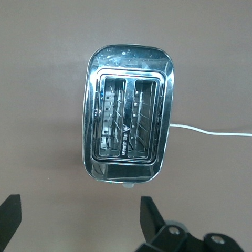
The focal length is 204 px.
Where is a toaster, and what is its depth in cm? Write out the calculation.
Position in the image: (127, 113)
Edge pixels: (120, 183), (133, 45)
Apparent span = √((133 − 120)² + (183 − 45)²) = 139 px
True span ≈ 24.8 cm
Distance = focal length × true span / apparent span = 204 × 24.8 / 139 = 36.4 cm
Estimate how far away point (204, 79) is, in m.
0.524
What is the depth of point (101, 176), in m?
0.379
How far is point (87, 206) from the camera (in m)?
0.588
